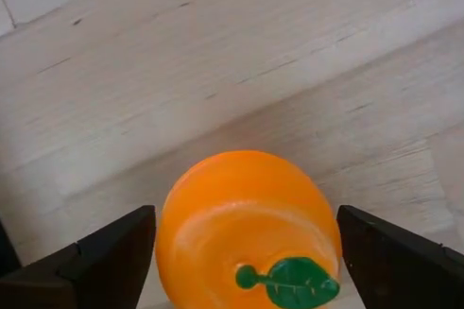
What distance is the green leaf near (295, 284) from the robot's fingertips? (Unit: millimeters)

39

